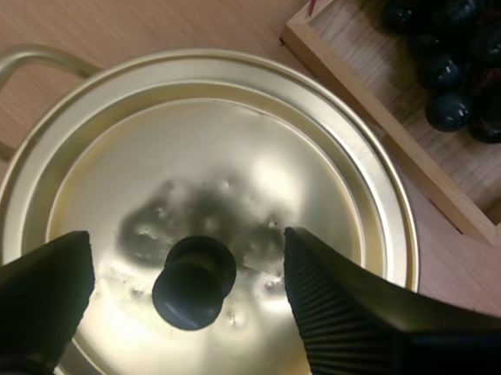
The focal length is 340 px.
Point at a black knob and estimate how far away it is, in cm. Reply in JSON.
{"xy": [195, 281], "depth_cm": 10.8}
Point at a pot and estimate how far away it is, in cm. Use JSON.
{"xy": [291, 179], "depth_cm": 13.4}
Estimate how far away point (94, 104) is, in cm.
13.2
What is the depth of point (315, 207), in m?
0.134
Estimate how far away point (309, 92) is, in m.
0.128
